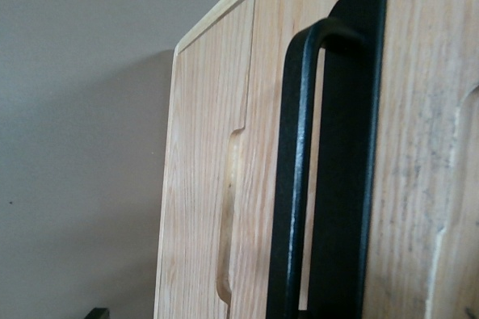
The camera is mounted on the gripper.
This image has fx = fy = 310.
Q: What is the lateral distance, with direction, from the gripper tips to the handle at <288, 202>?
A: Maybe 1.5 inches to the right.
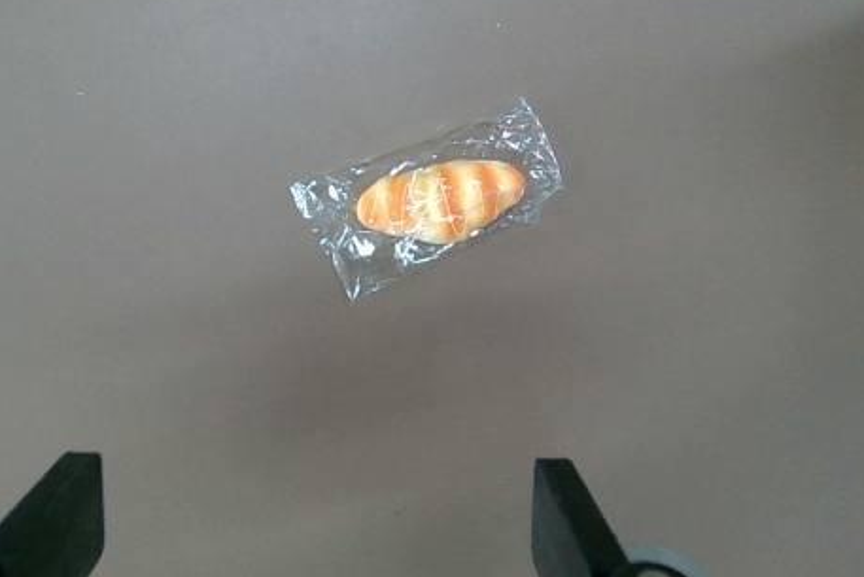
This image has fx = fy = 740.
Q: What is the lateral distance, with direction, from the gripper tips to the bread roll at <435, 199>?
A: Maybe 2.8 inches to the right.
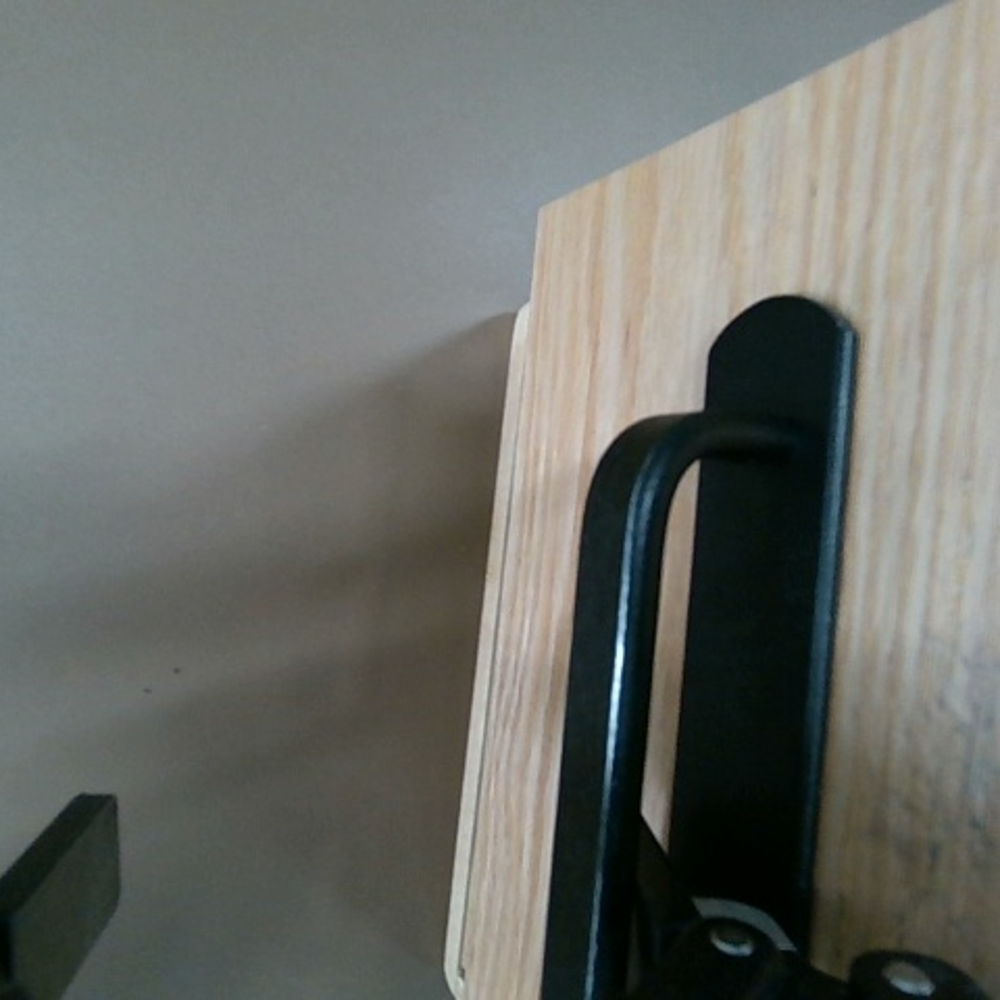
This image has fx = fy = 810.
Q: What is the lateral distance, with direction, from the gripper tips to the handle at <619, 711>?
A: Maybe 1.7 inches to the right.
